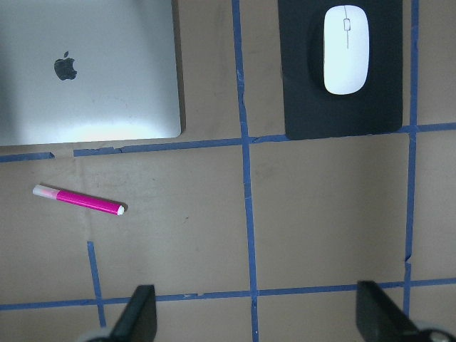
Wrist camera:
To point right at the notebook, the image-frame shift for the gripper is up.
The TCP, moving up or down in the tool frame to center on the mouse, needs to go 185 mm up.
The distance from the camera to the pen is 488 mm.
The left/right displacement of the notebook relative to the tool tip is 209 mm to the left.
I need to move sideways to line up with the pen, and the move is 234 mm to the left.
The approach depth from the fingertips to the mouse is about 289 mm.
The sideways correction needed to align the end effector with the mouse is 139 mm to the right.
